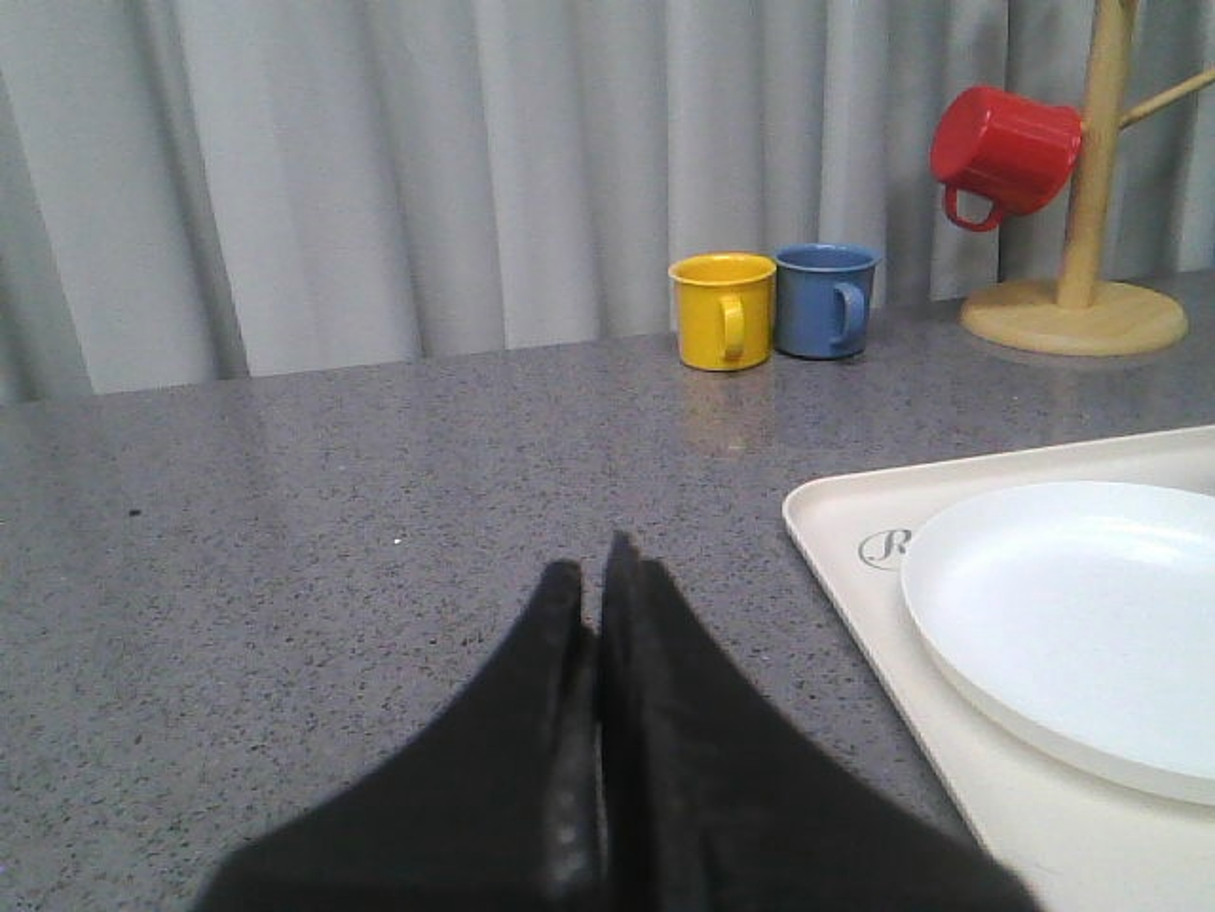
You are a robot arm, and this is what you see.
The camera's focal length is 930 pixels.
Query: I'm about to grab the red mug at (1005, 154). How wide is it (mm)? Answer in a sentence.
Result: It measures about 96 millimeters.
Query: distance from camera to the wooden stand at (1086, 190) (mm)? Tell me briefly.
Result: Roughly 659 millimeters.
Query: What's the z-distance of the red mug at (1005, 154) from the camera (mm)? Answer in a sentence.
Result: It's about 614 millimeters away.
